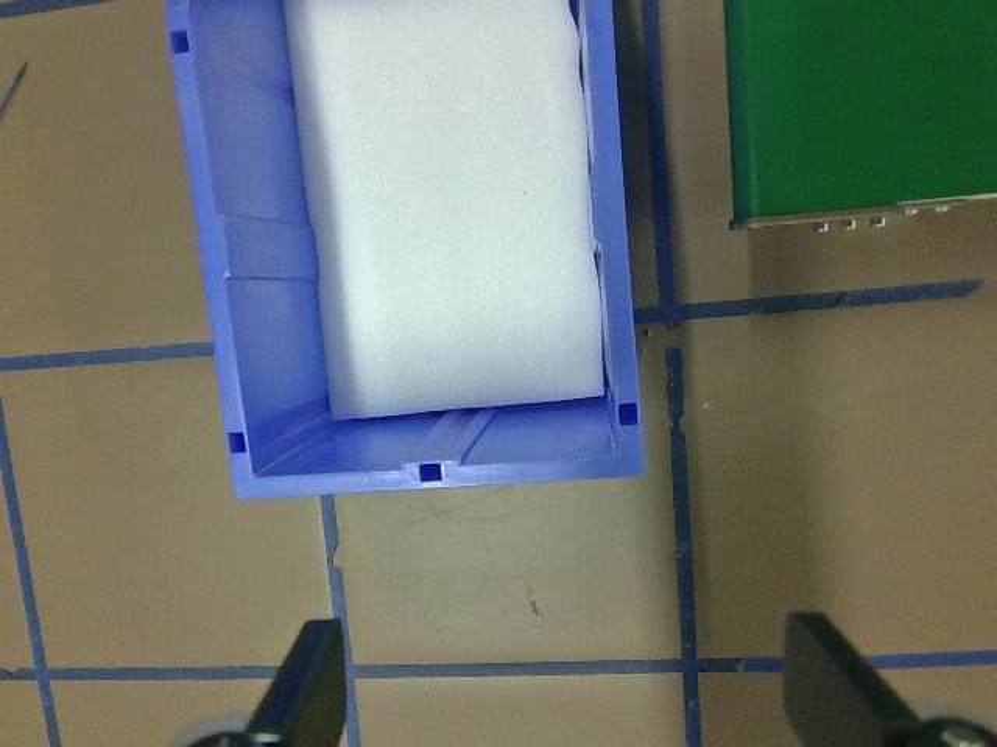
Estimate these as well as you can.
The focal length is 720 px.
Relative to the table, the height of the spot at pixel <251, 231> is 4.2 in.
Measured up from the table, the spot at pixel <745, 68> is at 2.7 in.
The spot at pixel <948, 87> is 2.8 in above the table.
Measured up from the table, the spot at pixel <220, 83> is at 4.5 in.
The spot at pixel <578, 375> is 1.3 in above the table.
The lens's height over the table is 18.3 in.
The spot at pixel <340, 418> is 1.5 in above the table.
